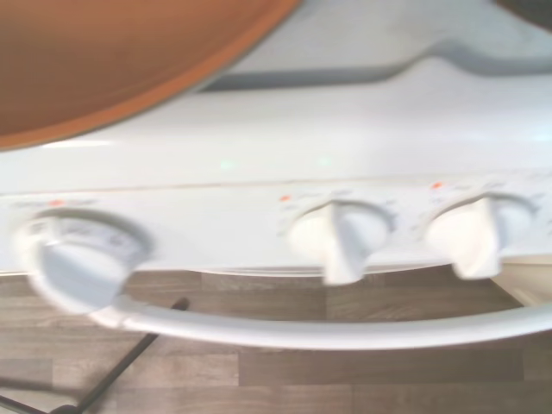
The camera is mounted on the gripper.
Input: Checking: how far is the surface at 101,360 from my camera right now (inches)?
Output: About 44.7 in
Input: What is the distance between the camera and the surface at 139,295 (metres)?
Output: About 1.140 m
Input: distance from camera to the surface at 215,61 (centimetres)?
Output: About 15.5 cm
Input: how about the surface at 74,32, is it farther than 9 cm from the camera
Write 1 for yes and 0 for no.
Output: 1
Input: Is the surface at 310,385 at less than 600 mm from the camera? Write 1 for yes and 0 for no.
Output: 0
